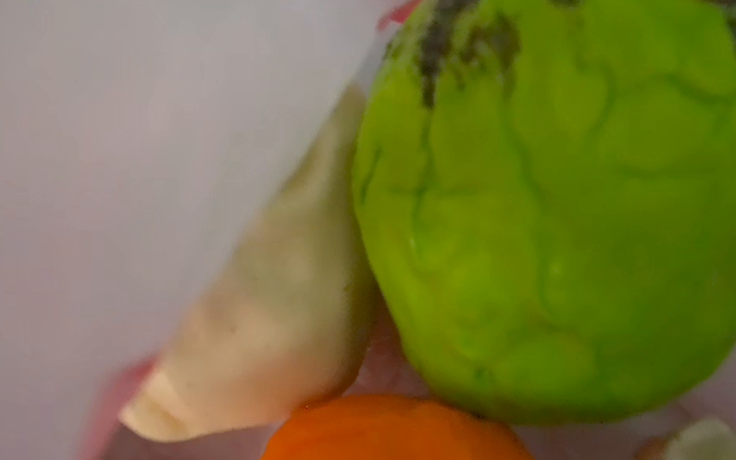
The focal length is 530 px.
In camera coordinates, the spot at (554, 58) has a depth of 6.7cm.
By my estimate, the spot at (217, 386) is 9.2cm from the camera.
By my estimate, the green ball at pixel (589, 192) is 6.4cm from the camera.
The distance of the spot at (546, 170) from the green ball at pixel (589, 192) is about 0.6cm.
In this photo, of the spot at (360, 257) and the spot at (630, 103), the more distant one is the spot at (360, 257).
The camera depth at the spot at (549, 120) is 6.6cm.
The estimated depth of the spot at (546, 170) from the camera is 6.5cm.
